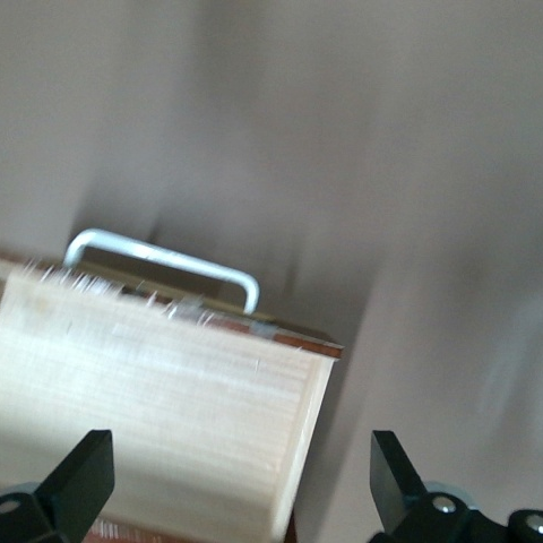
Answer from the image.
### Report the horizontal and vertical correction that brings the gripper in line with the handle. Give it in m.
0.170 m to the left, 0.076 m up

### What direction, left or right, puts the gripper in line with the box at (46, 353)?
Left

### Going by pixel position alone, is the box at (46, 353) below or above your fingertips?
Above

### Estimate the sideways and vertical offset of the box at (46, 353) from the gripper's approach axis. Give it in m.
0.200 m to the left, 0.032 m down

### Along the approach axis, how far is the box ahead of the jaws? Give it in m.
About 0.244 m

